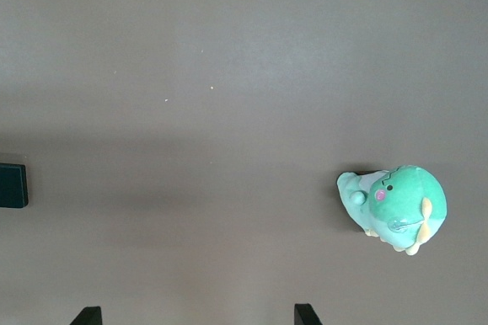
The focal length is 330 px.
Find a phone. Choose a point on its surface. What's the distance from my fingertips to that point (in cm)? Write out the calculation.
Where the fingertips would meet: at (198, 311), depth ≈ 16.4 cm
Phone: at (4, 184), depth ≈ 59.8 cm
Forward = object depth - fingertip depth = 59.8 - 16.4 = 43.4 cm
Right of the fingertips ≈ -38.8 cm
Down from the fingertips ≈ -7.4 cm
Straight-line distance = √(forward² + right² + down²) = √(43.4² + (-38.8)² + (-7.4)²) = 58.7 cm
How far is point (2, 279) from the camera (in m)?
0.676
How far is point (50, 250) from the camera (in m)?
0.658
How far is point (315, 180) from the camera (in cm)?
62.1
